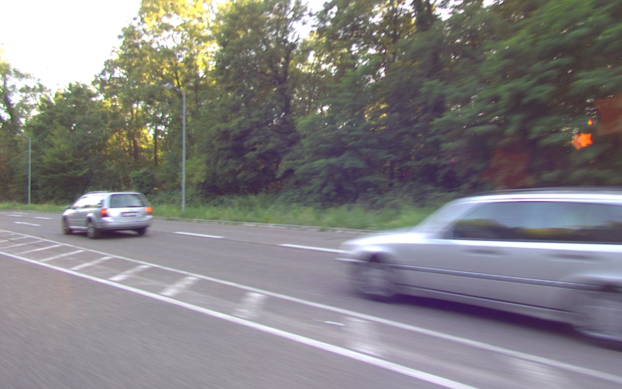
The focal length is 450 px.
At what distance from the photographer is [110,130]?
5929cm

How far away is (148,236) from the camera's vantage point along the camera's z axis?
15585mm

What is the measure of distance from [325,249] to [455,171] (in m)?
11.3

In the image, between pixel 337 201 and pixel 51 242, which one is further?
pixel 337 201

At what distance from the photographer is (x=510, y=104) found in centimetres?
1562

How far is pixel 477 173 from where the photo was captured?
1932cm

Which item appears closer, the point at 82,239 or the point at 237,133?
the point at 82,239

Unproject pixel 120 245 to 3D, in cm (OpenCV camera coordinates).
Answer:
(-531, 138, 1312)

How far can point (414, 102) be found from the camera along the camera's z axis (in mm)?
22763

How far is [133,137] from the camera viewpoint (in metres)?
60.1

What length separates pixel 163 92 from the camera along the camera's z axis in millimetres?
41680

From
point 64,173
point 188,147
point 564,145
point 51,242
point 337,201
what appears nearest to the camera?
point 51,242

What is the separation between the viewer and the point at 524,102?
14.8 metres

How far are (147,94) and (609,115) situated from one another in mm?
34345

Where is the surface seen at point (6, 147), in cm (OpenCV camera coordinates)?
(-4038, -615, 6307)

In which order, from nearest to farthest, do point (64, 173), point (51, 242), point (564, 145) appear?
point (51, 242)
point (564, 145)
point (64, 173)

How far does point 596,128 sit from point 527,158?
3.62 meters

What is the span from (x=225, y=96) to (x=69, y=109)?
24.1 m

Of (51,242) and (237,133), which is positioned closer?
(51,242)

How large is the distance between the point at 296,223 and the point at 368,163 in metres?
8.52

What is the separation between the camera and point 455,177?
21217 millimetres

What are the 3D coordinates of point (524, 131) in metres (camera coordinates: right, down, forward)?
(7.77, -2.22, 15.81)

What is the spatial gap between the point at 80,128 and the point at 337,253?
49.1 m
